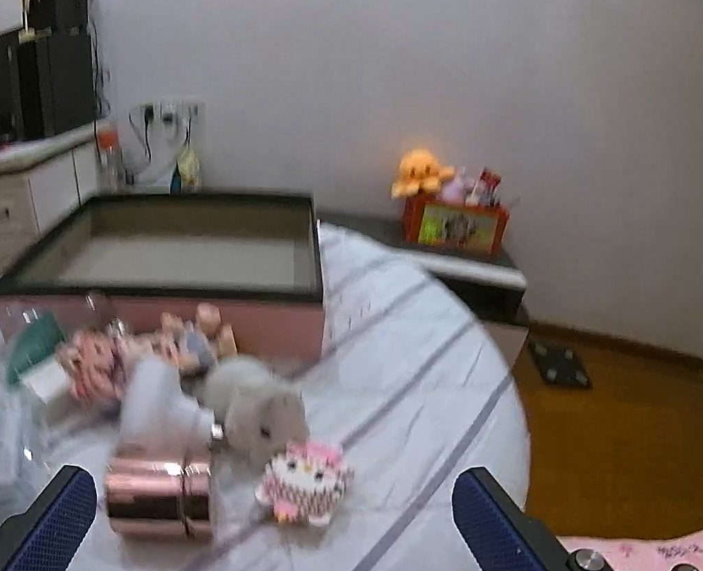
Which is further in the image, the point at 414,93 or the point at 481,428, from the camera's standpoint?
the point at 414,93

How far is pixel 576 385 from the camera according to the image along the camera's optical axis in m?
1.51

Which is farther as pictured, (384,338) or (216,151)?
(216,151)

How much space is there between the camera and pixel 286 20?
1.23 metres

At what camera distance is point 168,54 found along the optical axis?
4.137 feet

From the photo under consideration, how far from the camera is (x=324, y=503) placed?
0.642ft

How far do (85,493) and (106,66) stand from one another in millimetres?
1679

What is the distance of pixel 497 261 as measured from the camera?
1378mm

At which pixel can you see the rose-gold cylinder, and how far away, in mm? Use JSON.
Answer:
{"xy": [160, 500], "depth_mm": 163}

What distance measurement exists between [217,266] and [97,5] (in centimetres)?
146.6

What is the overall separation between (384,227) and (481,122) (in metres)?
0.53

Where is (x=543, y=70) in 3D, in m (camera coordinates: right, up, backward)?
(0.719, 0.785, -1.294)

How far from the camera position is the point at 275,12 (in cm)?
121.7

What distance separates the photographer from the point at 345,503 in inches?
8.48

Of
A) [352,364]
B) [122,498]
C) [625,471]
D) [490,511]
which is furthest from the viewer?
[625,471]

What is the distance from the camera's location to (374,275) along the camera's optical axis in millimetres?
456

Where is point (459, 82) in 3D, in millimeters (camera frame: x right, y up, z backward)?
(398, 706, -1338)

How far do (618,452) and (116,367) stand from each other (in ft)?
5.27
